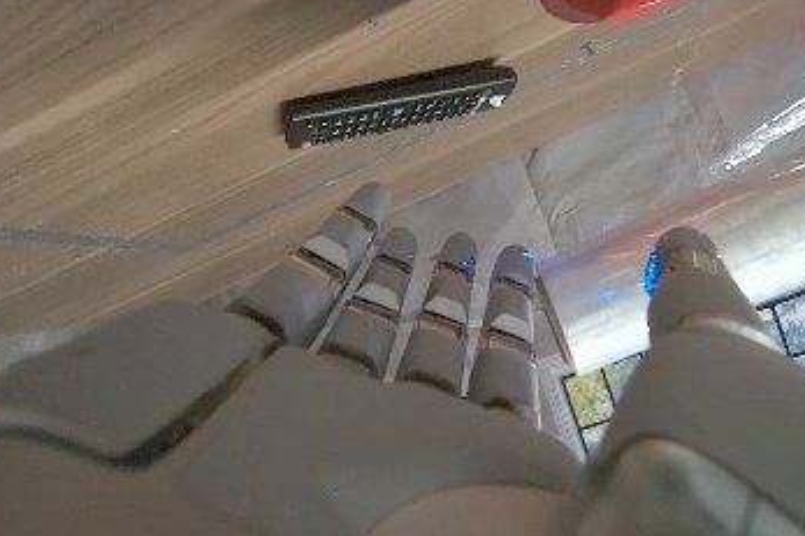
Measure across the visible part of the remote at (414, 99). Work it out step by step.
Physical size ≈ 16.8 cm
Endpoints: (281, 127), (515, 79)
Apparent size = √((515 - 281)² + (127 - 79)²) = 239 px
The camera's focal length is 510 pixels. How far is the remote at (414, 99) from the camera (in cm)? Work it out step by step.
Distance from the camera = focal length · physical size / apparent size = 510 · 16.8 / 239 = 35.8 cm
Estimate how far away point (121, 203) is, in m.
0.36
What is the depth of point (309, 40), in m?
0.27
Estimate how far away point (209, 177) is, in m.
0.38
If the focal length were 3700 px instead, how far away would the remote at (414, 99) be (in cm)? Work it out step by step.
Distance from the camera = focal length · physical size / apparent size = 3700 · 16.8 / 239 = 260.1 cm
